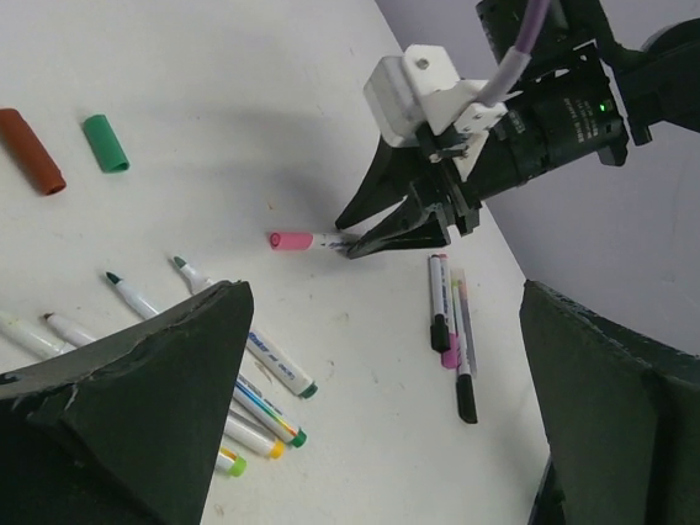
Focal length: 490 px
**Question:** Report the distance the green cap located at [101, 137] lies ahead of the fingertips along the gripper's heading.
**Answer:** 0.117m

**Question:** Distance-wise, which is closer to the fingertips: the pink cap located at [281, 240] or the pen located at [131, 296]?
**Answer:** the pen

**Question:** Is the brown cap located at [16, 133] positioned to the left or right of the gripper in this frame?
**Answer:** left

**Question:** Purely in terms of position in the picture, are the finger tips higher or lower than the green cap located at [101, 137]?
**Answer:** lower

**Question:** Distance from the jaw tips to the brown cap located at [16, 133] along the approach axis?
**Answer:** 0.091m

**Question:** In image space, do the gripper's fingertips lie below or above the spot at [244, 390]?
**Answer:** above

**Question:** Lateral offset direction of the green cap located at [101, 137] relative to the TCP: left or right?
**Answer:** left

